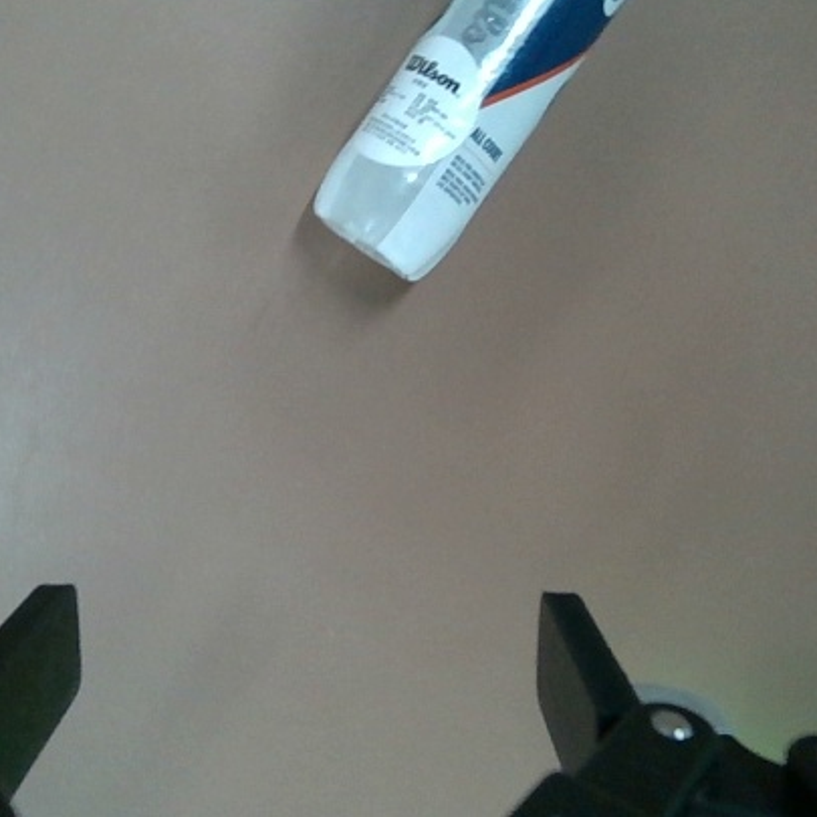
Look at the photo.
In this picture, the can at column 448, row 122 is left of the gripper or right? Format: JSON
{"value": "right"}

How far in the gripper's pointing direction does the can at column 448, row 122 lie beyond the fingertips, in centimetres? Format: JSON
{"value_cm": 22.0}

